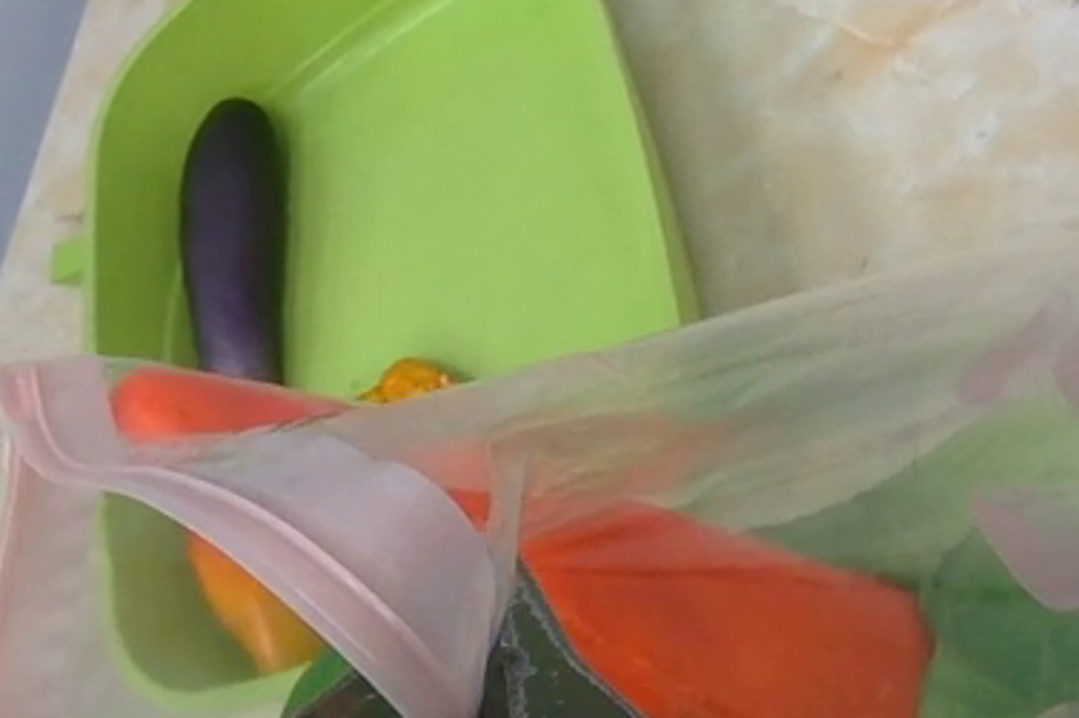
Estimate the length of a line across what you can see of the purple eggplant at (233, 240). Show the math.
Physical size ≈ 5.0 cm
Endpoints: (181, 240), (284, 240)
Size in pixels = 284 − 181 = 103 px
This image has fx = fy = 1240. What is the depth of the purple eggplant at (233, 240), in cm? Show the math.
Distance from the camera = focal length × physical size / size in pixels = 1240 × 5.0 / 103 = 60.2 cm
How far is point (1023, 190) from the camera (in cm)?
41.6
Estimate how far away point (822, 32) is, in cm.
48.1
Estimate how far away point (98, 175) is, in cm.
60.3
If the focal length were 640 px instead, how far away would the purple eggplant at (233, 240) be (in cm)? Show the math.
Distance from the camera = focal length × physical size / size in pixels = 640 × 5.0 / 103 = 31.1 cm
